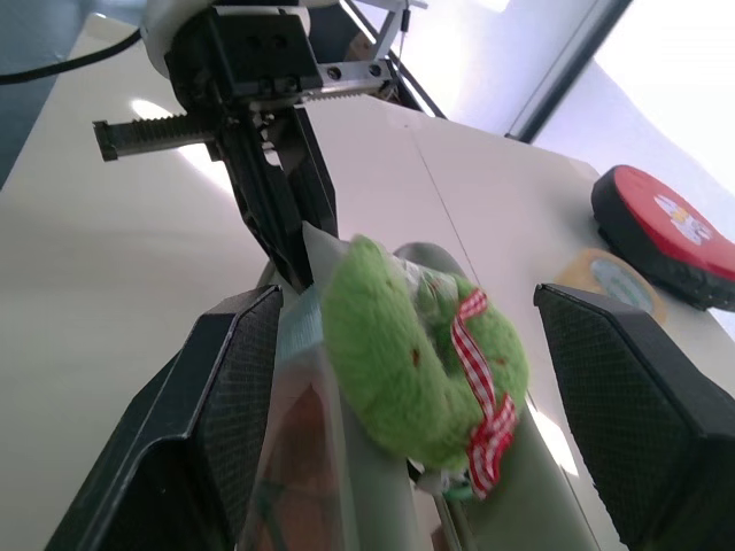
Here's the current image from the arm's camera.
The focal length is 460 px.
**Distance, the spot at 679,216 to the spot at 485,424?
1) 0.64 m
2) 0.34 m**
1

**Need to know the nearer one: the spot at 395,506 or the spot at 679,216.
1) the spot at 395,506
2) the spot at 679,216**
1

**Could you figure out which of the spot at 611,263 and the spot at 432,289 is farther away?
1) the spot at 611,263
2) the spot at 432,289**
1

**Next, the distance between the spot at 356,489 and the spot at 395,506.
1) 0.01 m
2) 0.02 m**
1

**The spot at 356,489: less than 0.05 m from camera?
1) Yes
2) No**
2

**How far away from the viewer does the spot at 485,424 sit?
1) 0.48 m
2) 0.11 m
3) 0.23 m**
2

